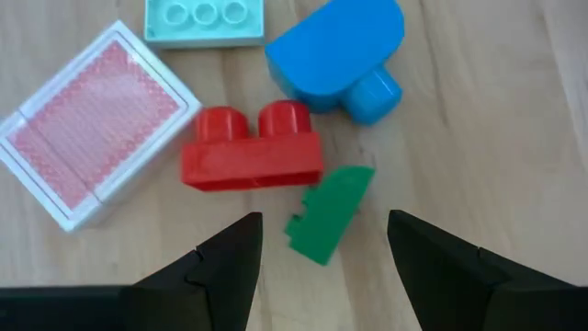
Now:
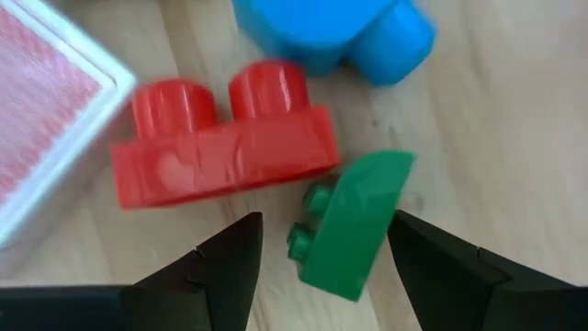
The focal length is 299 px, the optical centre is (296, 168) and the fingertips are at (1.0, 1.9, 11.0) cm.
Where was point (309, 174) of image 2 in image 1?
[303, 176]
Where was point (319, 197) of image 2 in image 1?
[307, 193]
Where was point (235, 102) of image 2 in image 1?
[261, 124]
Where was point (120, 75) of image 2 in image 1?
[191, 101]
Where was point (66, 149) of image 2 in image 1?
[152, 144]
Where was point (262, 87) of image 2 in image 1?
[279, 117]
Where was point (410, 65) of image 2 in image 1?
[381, 111]
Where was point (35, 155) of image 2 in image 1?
[133, 146]
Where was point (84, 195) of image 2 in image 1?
[154, 178]
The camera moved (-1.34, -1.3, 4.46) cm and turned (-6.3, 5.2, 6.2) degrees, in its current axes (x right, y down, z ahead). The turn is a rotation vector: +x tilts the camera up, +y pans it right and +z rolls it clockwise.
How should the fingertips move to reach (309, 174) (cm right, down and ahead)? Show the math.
Match in image 1: (303, 176)
Lens distortion: small
With the camera's turn undone = (303, 176) rotated by (6.3, -5.2, -6.2) degrees = (275, 144)
Disparity in x = 275 - 309 = -34 px
Pixels from centre = 275 - 296 = -21 px
Depth = (focal length × move right - pixels from centre × move ahead) / disparity = (299 × (-1.34) - (-21) × 4.46) / (-34) = (-400.66 - (-93.66)) / (-34) = -307 / (-34) = 9.0 cm
Right of the camera = (x - centre x) × depth / focal length = (309 - 296) × 9.0 / 299 = 0.4 cm
Down from the camera = (y - centre y) × depth / focal length = (174 - 168) × 9.0 / 299 = 0.2 cm
Offset = (right, down, depth) - fingertips = (0.4, 0.2, 9.0) - (1.0, 1.9, 11.0) = (-0.6, -1.7, -2.0) cm
Between the fingers? no
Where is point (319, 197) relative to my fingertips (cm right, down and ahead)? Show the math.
Match in image 1: (307, 193)
Lens distortion: small
With the camera's turn undone = (307, 193) rotated by (6.3, -5.2, -6.2) degrees = (281, 160)
Disparity in x = 281 - 319 = -38 px
Pixels from centre = 281 - 296 = -15 px
Depth = (focal length × move right - pixels from centre × move ahead) / disparity = (299 × (-1.34) - (-15) × 4.46) / (-38) = (-400.66 - (-66.9)) / (-38) = -333.76 / (-38) = 8.8 cm
Right of the camera = (x - centre x) × depth / focal length = (319 - 296) × 8.8 / 299 = 0.7 cm
Down from the camera = (y - centre y) × depth / focal length = (197 - 168) × 8.8 / 299 = 0.9 cm
Offset = (right, down, depth) - fingertips = (0.7, 0.9, 8.8) - (1.0, 1.9, 11.0) = (-0.3, -1.0, -2.2) cm
Between the fingers? maybe
